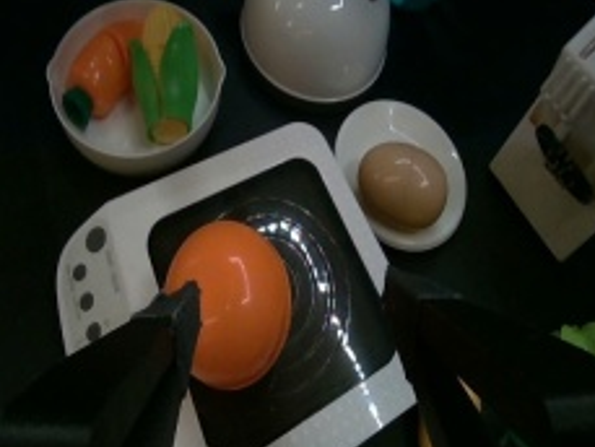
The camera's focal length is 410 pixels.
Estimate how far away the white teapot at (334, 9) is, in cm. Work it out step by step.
True size ≈ 12.0 cm
Edges: (242, 9), (388, 9)
Size in pixels = 388 − 242 = 146 px
Depth = focal length × true size / size in pixels = 410 × 12.0 / 146 = 33.7 cm
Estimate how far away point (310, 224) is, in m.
0.270
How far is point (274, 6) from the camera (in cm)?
32.0
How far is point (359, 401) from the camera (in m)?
0.225
